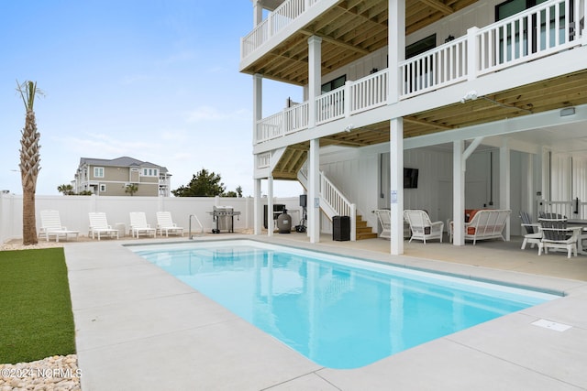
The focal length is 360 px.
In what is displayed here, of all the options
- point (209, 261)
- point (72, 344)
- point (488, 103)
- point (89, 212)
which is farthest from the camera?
point (89, 212)

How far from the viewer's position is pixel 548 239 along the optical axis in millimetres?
7621

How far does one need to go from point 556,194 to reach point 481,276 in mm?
9593

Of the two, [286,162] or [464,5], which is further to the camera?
[286,162]

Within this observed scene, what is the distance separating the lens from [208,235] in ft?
44.4

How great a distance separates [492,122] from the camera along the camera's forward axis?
8.98m

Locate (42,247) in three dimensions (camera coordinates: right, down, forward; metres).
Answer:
(-6.95, 1.45, 9.84)

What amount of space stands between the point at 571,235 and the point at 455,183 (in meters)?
2.96

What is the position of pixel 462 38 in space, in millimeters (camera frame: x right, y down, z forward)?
(3219, -2983, 6754)

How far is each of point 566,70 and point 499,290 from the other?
11.5 feet

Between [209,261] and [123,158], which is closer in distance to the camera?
[209,261]

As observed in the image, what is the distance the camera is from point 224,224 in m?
15.7

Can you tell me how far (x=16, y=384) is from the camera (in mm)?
2297

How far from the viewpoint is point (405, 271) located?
22.0ft

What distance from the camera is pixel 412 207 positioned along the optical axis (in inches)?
527

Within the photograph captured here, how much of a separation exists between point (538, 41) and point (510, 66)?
634 mm

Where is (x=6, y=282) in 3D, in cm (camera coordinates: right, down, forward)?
(-427, 130, 529)

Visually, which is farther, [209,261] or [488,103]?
[209,261]

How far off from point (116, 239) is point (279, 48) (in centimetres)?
859

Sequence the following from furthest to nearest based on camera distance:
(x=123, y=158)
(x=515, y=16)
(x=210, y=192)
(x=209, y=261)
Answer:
(x=123, y=158)
(x=210, y=192)
(x=209, y=261)
(x=515, y=16)

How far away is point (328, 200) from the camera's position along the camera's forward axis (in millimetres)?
12203

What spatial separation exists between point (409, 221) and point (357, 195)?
291cm

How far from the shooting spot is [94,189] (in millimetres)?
39188
